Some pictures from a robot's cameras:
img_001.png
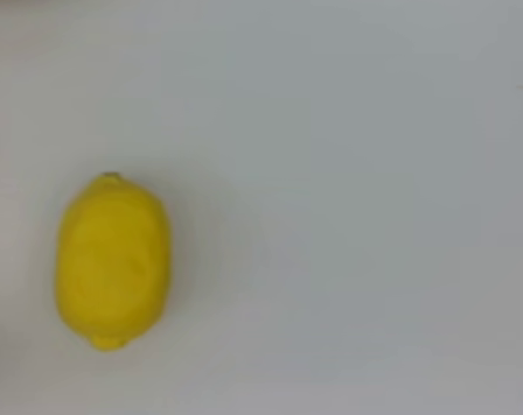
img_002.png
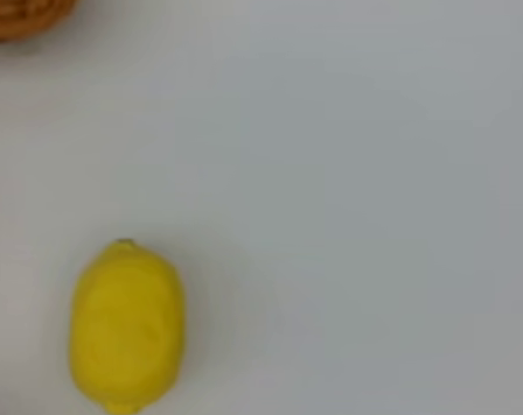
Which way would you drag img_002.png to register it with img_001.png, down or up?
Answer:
Up.
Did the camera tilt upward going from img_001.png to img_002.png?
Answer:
Yes.
